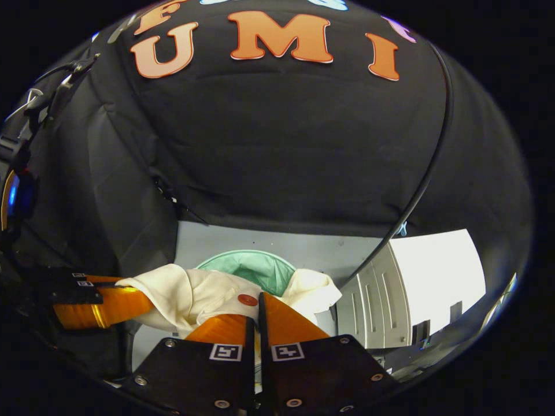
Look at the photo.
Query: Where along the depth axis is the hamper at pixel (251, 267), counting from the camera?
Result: I'd say 62.2 centimetres.
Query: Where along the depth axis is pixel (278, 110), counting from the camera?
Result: I'd say 67.2 centimetres.
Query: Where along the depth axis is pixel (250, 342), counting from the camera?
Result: I'd say 7.0 centimetres.
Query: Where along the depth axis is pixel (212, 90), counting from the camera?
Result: I'd say 58.3 centimetres.
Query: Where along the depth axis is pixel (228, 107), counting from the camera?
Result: I'd say 65.8 centimetres.
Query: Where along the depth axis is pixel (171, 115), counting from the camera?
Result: I'd say 65.7 centimetres.
